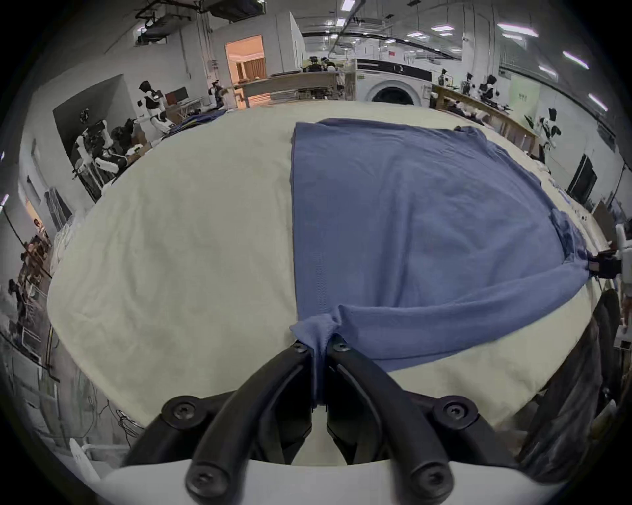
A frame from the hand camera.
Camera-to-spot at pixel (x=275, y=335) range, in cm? 10.9 centimeters
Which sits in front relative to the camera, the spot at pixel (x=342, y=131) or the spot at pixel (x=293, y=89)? the spot at pixel (x=342, y=131)
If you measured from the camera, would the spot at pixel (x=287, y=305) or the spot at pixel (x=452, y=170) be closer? the spot at pixel (x=287, y=305)
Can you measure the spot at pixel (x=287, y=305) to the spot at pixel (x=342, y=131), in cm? 32.1 centimeters
